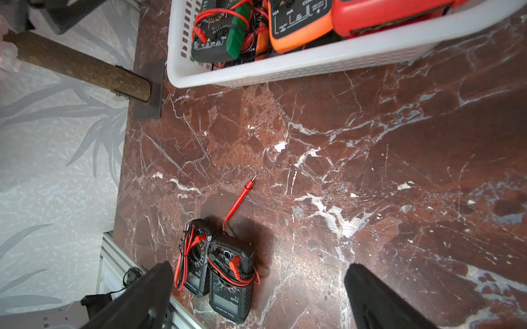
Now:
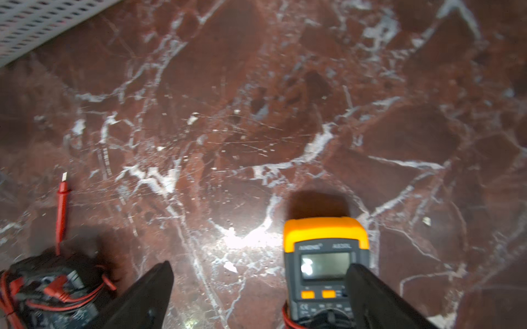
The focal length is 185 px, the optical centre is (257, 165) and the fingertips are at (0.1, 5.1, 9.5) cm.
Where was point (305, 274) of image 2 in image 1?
out of view
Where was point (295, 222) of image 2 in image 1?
out of view
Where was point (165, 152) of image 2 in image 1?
[357, 201]
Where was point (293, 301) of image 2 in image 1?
out of view
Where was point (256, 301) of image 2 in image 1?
out of view
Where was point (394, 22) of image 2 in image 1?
out of view
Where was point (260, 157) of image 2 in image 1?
[485, 261]
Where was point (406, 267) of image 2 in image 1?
out of view
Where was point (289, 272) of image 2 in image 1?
out of view
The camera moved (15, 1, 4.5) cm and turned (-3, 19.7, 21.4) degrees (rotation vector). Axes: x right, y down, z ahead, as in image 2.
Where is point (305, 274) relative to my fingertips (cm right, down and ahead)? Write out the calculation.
In image 1: out of view, so can't triangulate
Estimated depth ≈ 15.6 cm
Right of the camera ≈ 4.1 cm
Down from the camera ≈ 8.6 cm
From the fingertips = (right, down, depth) − fingertips = (4.1, 8.6, 15.6) − (0.1, 5.1, 9.5) = (4.0, 3.5, 6.1) cm
Between the fingers? no
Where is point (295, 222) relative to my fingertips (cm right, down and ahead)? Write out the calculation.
In image 1: out of view, so can't triangulate
Estimated depth ≈ 16.2 cm
Right of the camera ≈ 3.4 cm
Down from the camera ≈ 4.7 cm
From the fingertips = (right, down, depth) − fingertips = (3.4, 4.7, 16.2) − (0.1, 5.1, 9.5) = (3.3, -0.4, 6.7) cm
Between the fingers? no
